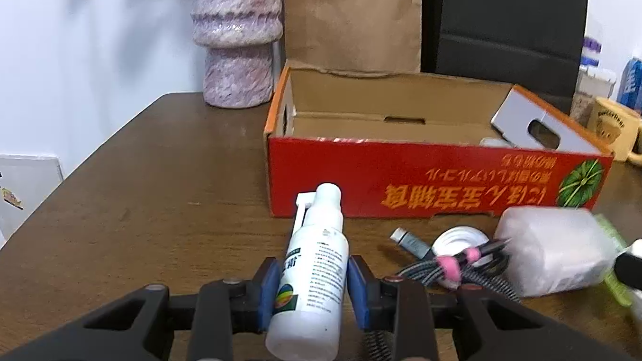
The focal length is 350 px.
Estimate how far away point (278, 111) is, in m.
0.30
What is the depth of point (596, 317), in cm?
17.8
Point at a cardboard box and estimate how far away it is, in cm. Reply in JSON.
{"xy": [393, 146], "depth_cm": 24.5}
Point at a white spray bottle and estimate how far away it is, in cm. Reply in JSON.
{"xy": [304, 328], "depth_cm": 11.6}
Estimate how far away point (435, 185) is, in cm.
26.4
